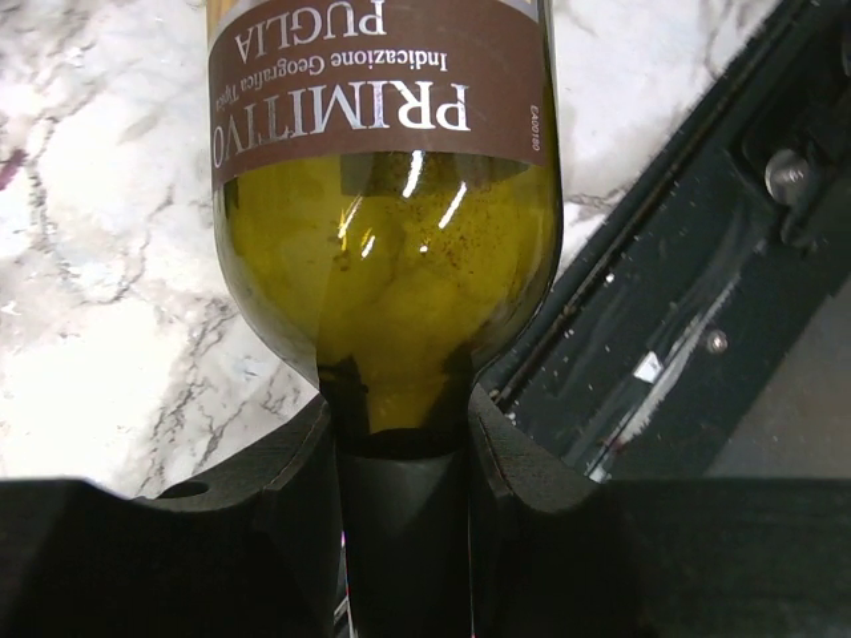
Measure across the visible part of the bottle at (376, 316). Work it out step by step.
Actual size ≈ 5.6 cm
Edges: (246, 319), (532, 313)
Apparent size = √((532 - 246)² + (319 - 313)²) = 286 px
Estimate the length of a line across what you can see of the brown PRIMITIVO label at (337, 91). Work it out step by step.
Actual size ≈ 6.0 cm
Edges: (211, 94), (544, 87)
Apparent size = √((544 - 211)² + (94 - 87)²) = 333 px
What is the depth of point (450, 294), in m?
0.090
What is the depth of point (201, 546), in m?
0.049
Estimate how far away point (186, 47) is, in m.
0.210
